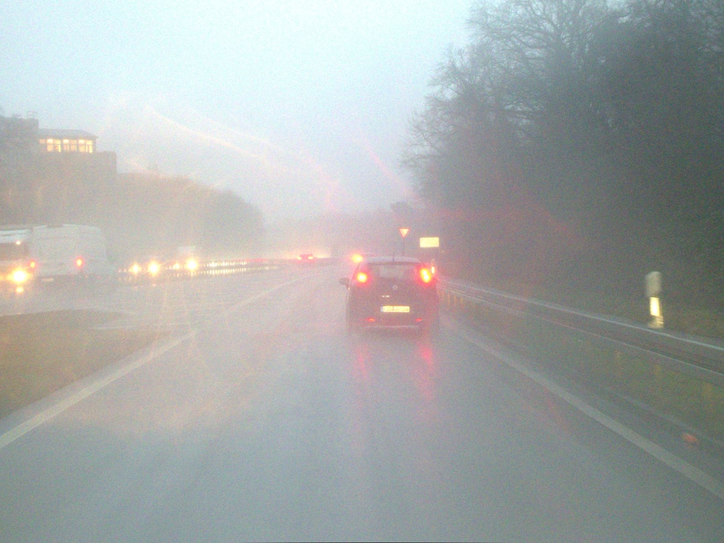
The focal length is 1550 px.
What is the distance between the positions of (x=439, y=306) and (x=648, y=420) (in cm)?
1215

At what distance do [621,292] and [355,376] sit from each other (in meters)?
12.5

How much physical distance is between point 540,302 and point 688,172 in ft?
6.20

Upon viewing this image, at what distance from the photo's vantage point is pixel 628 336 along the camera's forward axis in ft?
49.4

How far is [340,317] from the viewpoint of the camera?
2699 centimetres

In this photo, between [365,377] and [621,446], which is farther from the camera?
[365,377]

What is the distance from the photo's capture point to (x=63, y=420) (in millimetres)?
14164

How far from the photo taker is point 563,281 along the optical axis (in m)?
15.0

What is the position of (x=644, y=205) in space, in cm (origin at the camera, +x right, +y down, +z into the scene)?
(272, -63, 1496)

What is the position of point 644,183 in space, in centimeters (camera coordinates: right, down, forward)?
(273, -85, 1495)

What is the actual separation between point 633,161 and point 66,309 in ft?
18.3

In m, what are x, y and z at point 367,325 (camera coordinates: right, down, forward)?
(0.09, 0.94, 27.02)

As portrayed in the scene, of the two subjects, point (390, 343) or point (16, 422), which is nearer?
point (16, 422)

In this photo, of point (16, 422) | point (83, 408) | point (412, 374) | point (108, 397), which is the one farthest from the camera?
point (412, 374)

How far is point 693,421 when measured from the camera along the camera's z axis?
13.8m

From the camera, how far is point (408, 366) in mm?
27014

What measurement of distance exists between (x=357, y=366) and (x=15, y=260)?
42.9ft

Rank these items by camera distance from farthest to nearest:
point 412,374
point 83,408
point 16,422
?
point 412,374 → point 83,408 → point 16,422

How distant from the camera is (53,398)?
54.0ft

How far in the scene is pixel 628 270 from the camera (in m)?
15.0

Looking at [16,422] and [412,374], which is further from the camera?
[412,374]

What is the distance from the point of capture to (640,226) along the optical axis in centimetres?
1504

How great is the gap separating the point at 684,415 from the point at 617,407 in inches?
39.8
